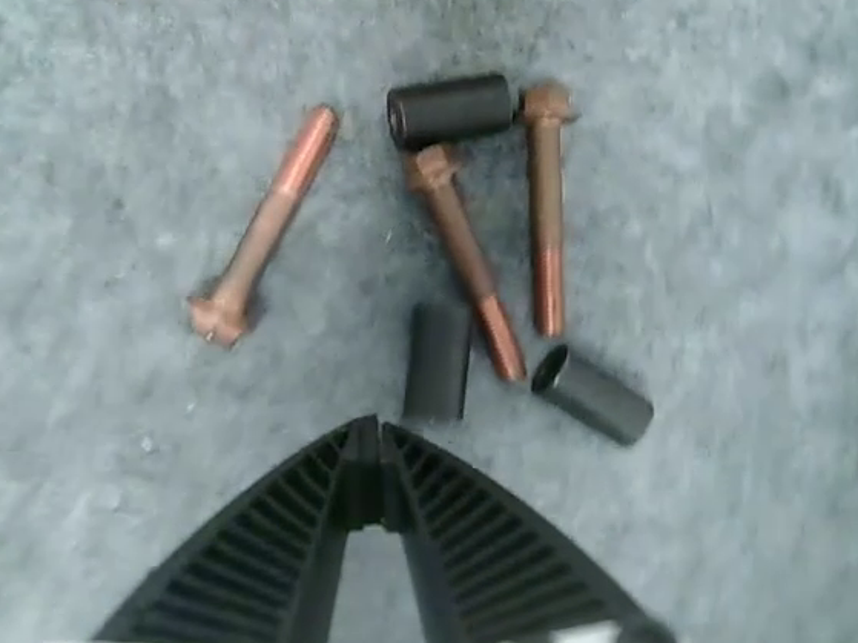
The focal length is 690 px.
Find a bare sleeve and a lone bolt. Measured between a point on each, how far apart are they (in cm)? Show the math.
Bare sleeve: pixel (438, 358), depth ≈ 17.9 cm
Lone bolt: pixel (263, 229), depth ≈ 17.0 cm
Difference across the image ≈ 5.4 cm
Depth difference = 17.9 − 17.0 = 0.9 cm
Straight-line distance = √(difference across the image² + depth difference²) = √(5.4² + 0.9²) = 5.5 cm
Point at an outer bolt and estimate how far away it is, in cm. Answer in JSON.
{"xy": [547, 206], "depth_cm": 18.1}
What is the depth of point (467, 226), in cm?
17.9
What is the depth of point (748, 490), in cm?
21.6
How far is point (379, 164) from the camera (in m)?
0.175
